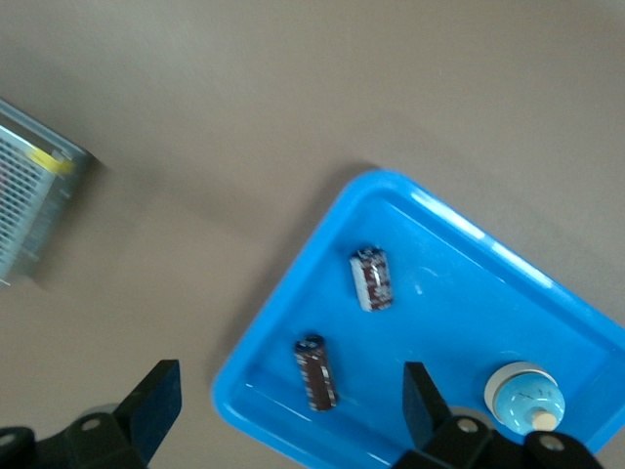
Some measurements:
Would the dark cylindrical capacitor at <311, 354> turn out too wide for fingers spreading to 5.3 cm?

No.

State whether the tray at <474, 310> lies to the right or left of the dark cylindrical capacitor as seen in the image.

Right.

